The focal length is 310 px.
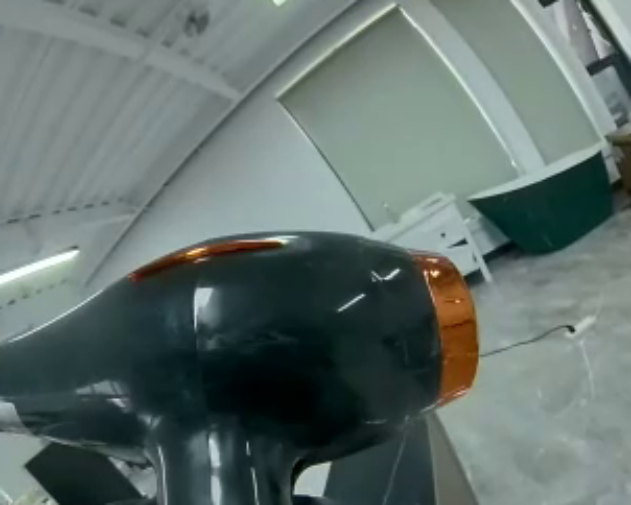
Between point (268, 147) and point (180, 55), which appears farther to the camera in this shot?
point (268, 147)

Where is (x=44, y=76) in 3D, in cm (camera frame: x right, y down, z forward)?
(-152.4, -121.0, 146.9)

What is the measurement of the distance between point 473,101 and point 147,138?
314.3 cm

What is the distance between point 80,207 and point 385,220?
321.6 centimetres

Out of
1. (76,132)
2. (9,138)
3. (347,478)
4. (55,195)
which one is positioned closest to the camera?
(347,478)

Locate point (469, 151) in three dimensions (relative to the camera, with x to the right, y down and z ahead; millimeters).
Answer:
(1485, -1011, 3120)

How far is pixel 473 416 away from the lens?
4.510 ft

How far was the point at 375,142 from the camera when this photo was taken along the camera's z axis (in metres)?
3.283

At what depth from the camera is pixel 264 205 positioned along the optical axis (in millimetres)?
3586

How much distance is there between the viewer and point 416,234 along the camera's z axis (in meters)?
2.755

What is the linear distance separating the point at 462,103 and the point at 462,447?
3.015 m

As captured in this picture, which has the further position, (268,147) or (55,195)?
(268,147)

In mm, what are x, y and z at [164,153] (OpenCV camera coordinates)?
(-1661, -1213, 3420)

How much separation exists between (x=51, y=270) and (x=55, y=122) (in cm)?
268.4

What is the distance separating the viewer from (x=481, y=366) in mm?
1713

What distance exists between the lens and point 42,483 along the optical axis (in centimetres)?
91.5

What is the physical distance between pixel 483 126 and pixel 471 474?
3.046m

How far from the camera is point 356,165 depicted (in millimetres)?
3360

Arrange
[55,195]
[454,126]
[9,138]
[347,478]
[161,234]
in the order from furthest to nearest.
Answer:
1. [161,234]
2. [454,126]
3. [55,195]
4. [9,138]
5. [347,478]

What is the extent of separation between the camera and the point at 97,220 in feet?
9.884

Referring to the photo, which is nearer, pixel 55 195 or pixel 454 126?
pixel 55 195

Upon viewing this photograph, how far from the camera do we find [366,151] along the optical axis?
331.4 cm

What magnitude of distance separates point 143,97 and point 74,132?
642 millimetres
